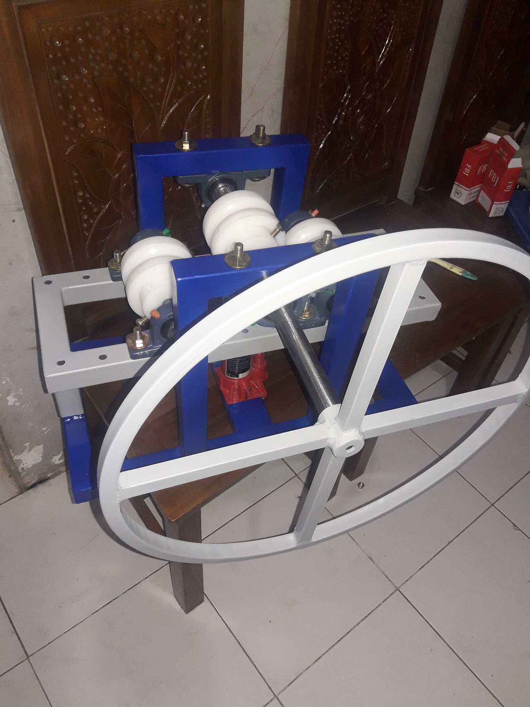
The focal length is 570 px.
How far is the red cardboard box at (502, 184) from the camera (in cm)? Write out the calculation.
Opposite edges: (514, 158), (491, 217)
Physical size ≈ 20.1 cm
Size in pixels = √((514 - 491)² + (217 - 158)²) = 63 px
Distance from the camera = focal length × physical size / size in pixels = 570 × 20.1 / 63 = 181.9 cm
